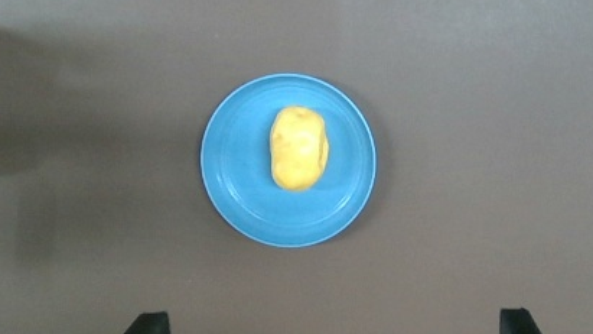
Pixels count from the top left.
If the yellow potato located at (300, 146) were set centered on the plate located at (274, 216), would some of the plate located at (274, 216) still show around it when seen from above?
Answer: yes
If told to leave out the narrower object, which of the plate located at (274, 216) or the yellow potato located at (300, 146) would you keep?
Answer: the plate
